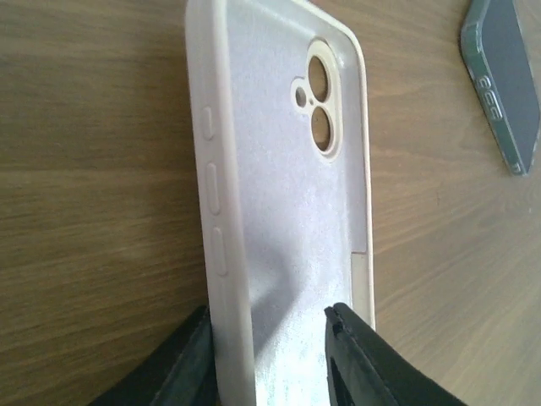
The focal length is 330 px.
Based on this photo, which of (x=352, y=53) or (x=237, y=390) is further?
(x=352, y=53)

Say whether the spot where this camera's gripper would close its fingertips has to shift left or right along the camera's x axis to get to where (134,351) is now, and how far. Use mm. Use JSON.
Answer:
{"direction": "left", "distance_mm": 35}

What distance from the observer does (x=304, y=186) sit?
0.110 m

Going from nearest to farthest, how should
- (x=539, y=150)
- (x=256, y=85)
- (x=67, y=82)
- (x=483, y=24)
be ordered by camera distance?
(x=67, y=82), (x=256, y=85), (x=483, y=24), (x=539, y=150)

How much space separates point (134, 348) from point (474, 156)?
0.232 meters

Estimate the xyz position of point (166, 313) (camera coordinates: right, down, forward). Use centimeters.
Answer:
(-2.8, 2.9, 8.9)

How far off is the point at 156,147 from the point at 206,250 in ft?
0.102

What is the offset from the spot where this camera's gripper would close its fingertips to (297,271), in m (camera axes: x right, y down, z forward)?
(0.008, -0.013, 0.012)

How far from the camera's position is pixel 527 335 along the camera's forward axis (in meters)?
0.322

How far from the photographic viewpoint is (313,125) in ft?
0.380

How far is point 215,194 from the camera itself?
0.073m

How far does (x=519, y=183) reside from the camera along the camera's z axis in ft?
0.952

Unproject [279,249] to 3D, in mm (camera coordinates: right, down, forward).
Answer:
(3, 13, 101)

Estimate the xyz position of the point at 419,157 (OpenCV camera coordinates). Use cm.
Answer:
(7.9, -2.6, 17.4)

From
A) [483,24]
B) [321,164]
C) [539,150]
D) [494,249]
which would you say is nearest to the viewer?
[321,164]

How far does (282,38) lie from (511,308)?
1.026 feet

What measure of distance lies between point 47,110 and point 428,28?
186 millimetres

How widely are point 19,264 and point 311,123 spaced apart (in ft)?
0.299

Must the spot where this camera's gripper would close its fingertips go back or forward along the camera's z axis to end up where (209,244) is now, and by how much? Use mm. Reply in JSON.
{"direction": "back", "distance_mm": 20}

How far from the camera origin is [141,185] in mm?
84

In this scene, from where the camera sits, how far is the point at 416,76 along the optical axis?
169 millimetres

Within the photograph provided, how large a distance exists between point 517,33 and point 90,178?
0.977 ft

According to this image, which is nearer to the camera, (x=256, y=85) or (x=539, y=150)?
(x=256, y=85)

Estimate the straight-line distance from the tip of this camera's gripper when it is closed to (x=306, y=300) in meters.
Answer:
0.019

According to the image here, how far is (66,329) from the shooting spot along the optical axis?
0.243ft

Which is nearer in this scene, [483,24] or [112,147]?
[112,147]

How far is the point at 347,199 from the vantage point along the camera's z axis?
0.127 meters
